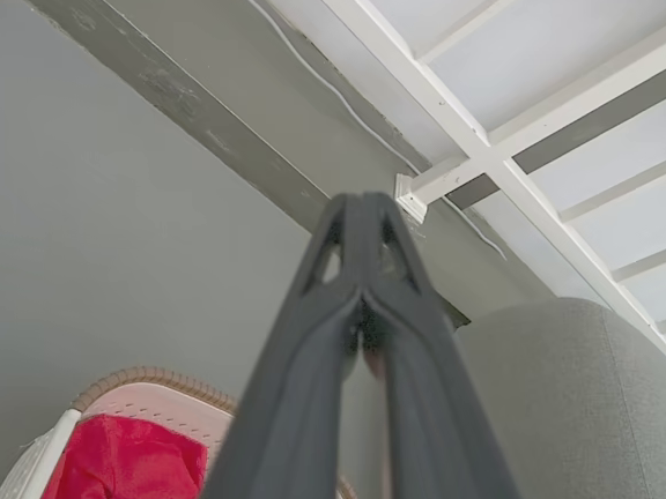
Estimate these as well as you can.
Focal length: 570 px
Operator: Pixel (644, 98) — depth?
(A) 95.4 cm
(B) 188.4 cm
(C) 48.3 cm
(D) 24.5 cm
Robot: A
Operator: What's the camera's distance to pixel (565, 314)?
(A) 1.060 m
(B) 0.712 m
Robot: B
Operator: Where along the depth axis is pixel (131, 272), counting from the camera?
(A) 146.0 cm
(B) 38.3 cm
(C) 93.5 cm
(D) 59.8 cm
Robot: D
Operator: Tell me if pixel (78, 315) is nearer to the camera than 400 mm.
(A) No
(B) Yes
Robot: A
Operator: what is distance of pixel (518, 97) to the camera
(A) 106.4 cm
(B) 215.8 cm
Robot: A
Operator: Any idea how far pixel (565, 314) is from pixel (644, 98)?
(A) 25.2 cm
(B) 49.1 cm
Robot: B
